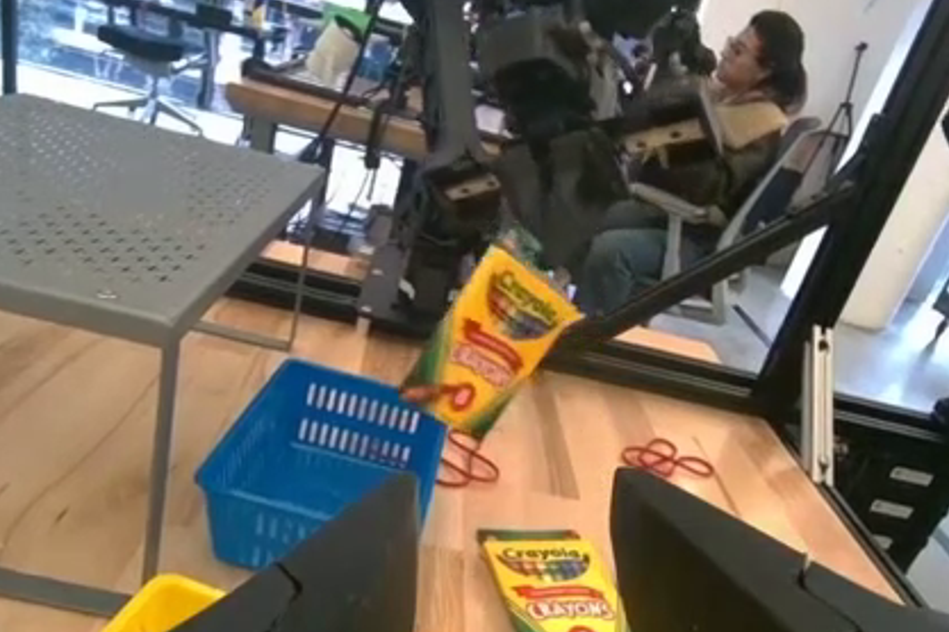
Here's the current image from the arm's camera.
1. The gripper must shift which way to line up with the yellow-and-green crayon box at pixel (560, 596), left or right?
Right.
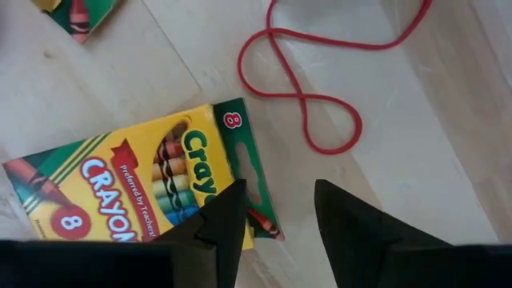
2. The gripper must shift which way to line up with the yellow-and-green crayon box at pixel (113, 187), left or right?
Left.
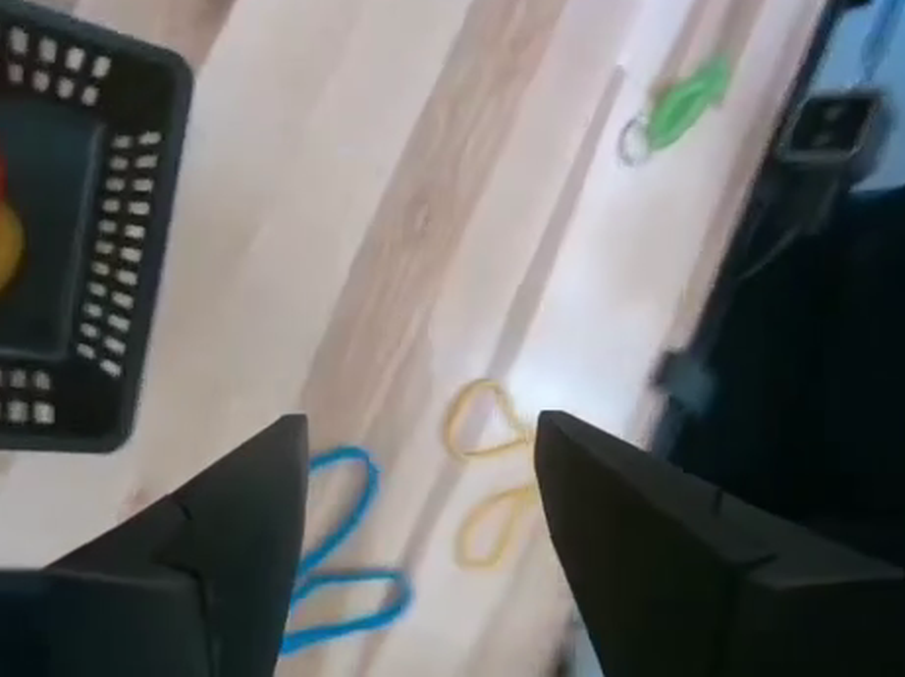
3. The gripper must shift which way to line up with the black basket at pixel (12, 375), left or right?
Left.
